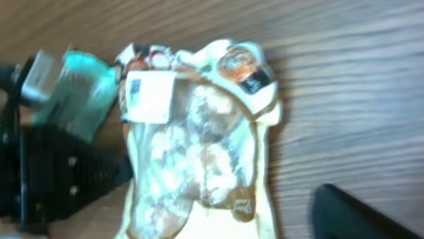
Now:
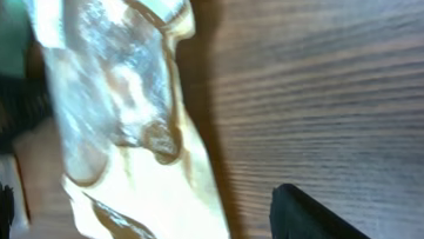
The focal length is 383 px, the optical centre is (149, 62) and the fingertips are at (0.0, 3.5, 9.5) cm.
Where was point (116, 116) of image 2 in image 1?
[202, 182]
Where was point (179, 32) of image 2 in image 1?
[262, 123]
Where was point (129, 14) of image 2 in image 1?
[229, 106]
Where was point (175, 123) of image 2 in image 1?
[254, 190]
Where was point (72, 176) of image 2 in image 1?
out of view
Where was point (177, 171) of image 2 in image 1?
[253, 227]
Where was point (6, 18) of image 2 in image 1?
[93, 96]
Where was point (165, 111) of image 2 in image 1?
[244, 181]
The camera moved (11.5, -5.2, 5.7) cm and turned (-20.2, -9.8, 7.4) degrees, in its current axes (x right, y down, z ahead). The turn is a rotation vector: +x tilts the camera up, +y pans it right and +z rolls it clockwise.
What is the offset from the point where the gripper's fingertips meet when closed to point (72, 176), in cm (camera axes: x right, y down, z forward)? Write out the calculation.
Match in image 1: out of view, so can't triangulate
Depth by eye: about 25.8 cm
Right of the camera = (x - centre x) * depth / focal length = (72 - 149) * 25.8 / 383 = -5.2 cm
Down from the camera = (y - centre y) * depth / focal length = (176 - 62) * 25.8 / 383 = 7.7 cm
From the fingertips = (right, down, depth) - fingertips = (-5.2, 7.7, 25.8) - (0.0, 3.5, 9.5) = (-5.2, 4.2, 16.3) cm
If I closed now, would that point be between the fingertips? no
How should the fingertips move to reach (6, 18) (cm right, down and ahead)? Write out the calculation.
Match in image 1: (93, 96)
Lens distortion: small
Corrected for the turn = (93, 96) rotated by (20.2, 9.8, -7.4) degrees = (155, -38)
Parallax in x = 155 - 6 = 149 px
Pixels from centre = 155 - 149 = 6 px
Depth = (focal length * move right - pixels from centre * move ahead) / parallax = (383 * 11.5 - 6 * 5.7) / 149 = (4404.5 - 34.2) / 149 = 4370.3 / 149 = 29.3 cm
Right of the camera = (x - centre x) * depth / focal length = (6 - 149) * 29.3 / 383 = -10.9 cm
Down from the camera = (y - centre y) * depth / focal length = (18 - 62) * 29.3 / 383 = -3.4 cm
From the fingertips = (right, down, depth) - fingertips = (-10.9, -3.4, 29.3) - (0.0, 3.5, 9.5) = (-10.9, -6.9, 19.8) cm
If I closed now, would that point be between the fingertips? no
